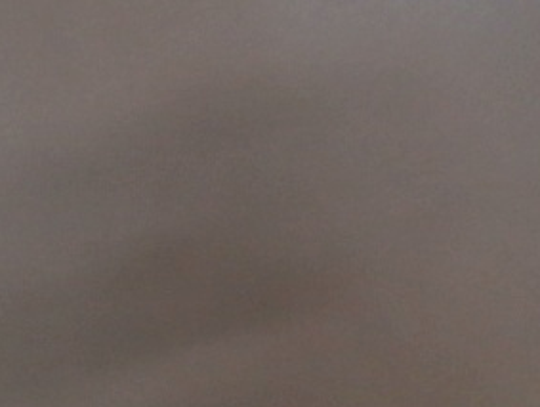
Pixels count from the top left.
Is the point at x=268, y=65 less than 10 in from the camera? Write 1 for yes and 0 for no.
0
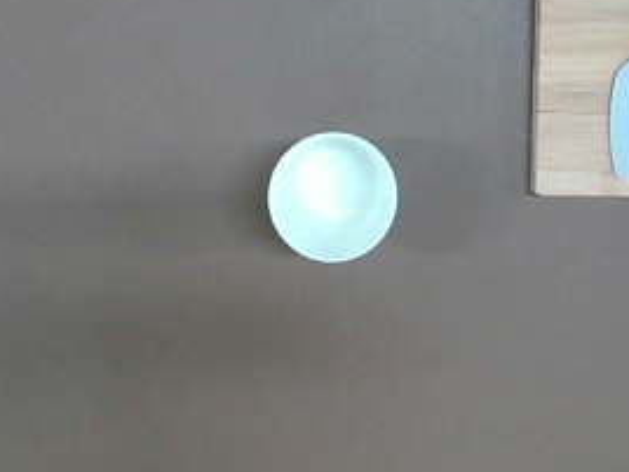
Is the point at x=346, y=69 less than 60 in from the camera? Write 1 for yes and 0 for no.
1
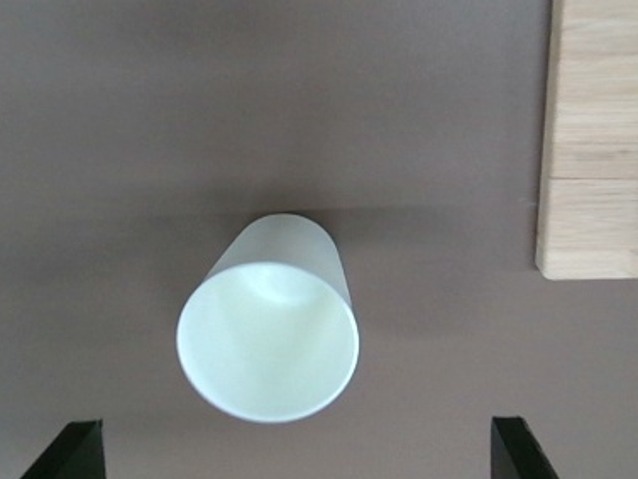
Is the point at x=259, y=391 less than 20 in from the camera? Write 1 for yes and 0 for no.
1
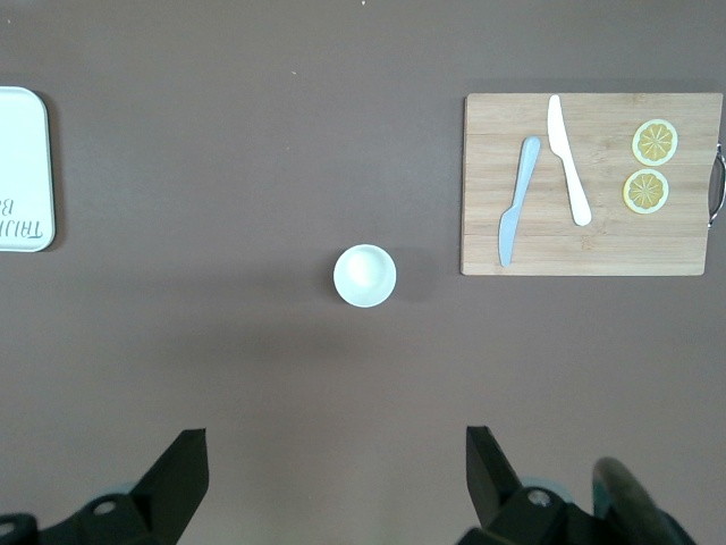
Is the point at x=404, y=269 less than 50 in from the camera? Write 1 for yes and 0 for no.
1
